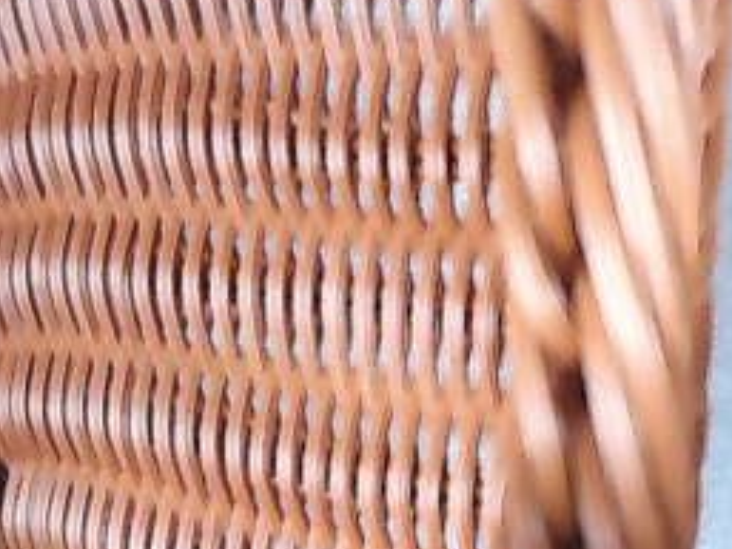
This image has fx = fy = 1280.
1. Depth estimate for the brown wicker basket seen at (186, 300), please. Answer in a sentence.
Along the camera's viewing axis, the brown wicker basket seen at (186, 300) is 21.6 centimetres out.
